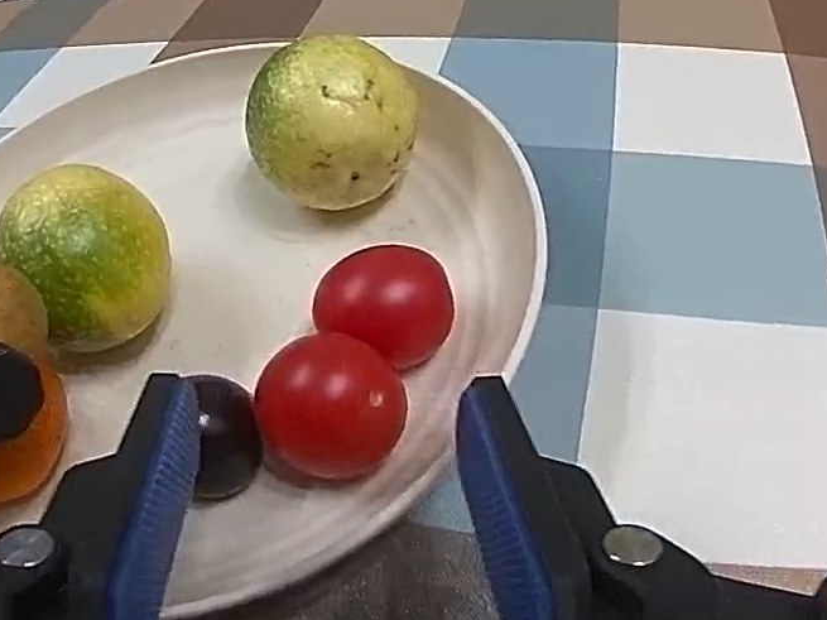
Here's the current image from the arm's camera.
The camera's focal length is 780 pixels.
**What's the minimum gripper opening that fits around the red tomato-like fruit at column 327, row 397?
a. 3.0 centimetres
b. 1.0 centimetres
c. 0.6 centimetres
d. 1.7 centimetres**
a.

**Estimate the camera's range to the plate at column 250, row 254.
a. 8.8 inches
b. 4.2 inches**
a.

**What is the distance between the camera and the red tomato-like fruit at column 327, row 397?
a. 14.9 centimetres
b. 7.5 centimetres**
a.

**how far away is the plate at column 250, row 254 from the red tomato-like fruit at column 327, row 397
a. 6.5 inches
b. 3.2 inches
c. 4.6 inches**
b.

